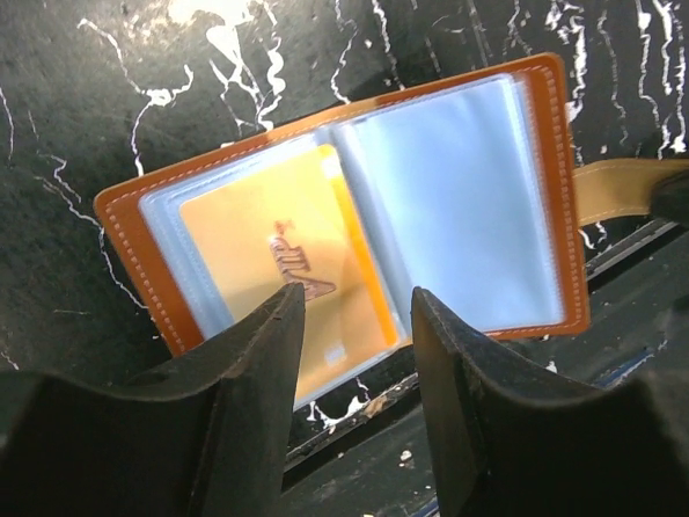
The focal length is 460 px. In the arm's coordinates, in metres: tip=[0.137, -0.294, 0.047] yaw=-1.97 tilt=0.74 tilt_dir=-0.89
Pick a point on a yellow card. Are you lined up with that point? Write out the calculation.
Yellow card: at (281, 226)
Spot straight below the gripper: (336, 281)
Offset right in the image ≈ -0.019 m
Offset up in the image ≈ 0.022 m
Image right, in the arm's axes = (cos(yaw), sin(yaw)) = (cos(-1.97), sin(-1.97)) = (-0.389, -0.921)
Image up, in the arm's axes = (-sin(yaw), cos(yaw)) = (0.921, -0.389)
Move = offset right × image right + offset up × image up = -0.019 × (-0.389, -0.921) + 0.022 × (0.921, -0.389) = (0.028, 0.009) m
New position = tip + move = (0.137, -0.294) + (0.028, 0.009) = (0.165, -0.285) m
Distance to move = √(0.028² + 0.009²) = 0.029 m
Lined up (within 0.02 m)? 0.029 ≥ 0.02, so no
